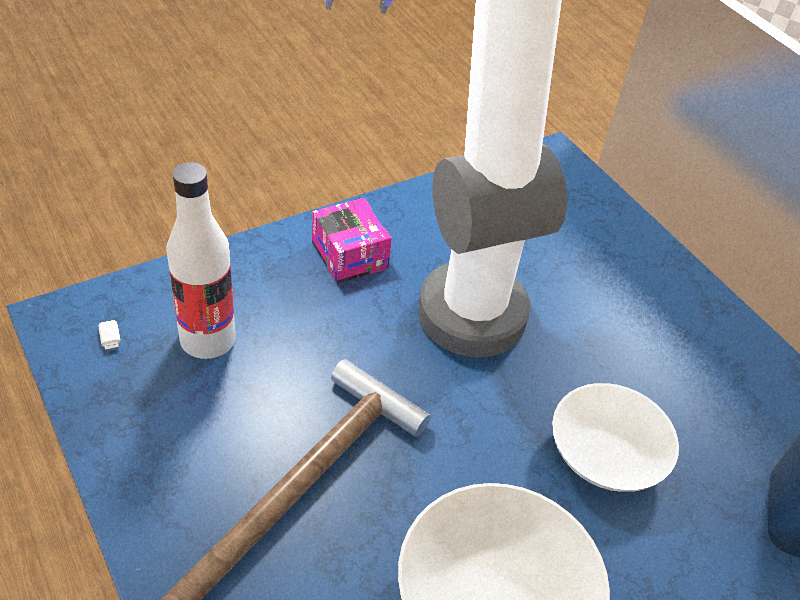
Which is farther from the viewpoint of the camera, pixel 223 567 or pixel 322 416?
pixel 322 416

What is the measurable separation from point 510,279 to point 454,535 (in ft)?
0.909

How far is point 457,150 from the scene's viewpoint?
108.53 inches

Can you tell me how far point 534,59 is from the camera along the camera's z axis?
2.544ft

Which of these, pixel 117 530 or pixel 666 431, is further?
pixel 666 431

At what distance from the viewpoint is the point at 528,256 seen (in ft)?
3.641

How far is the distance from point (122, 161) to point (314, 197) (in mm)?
568

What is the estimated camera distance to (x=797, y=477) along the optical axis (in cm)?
83.8

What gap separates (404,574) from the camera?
0.771 m

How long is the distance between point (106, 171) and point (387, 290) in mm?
1747

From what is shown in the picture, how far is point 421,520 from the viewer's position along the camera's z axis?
0.803 metres

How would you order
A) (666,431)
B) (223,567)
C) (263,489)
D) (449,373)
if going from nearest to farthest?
(223,567) < (263,489) < (666,431) < (449,373)

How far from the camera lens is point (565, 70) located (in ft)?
10.211

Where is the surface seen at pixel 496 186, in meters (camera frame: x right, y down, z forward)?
(0.091, -0.107, 0.849)

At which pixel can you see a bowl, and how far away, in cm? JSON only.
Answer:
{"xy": [615, 437], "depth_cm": 93.2}

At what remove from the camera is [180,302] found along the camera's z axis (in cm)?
90.2

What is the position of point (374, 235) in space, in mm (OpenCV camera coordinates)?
(-29, -74, 1036)

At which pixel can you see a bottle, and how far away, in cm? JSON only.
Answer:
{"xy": [200, 269], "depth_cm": 86.0}

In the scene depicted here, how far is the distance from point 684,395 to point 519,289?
0.214 meters
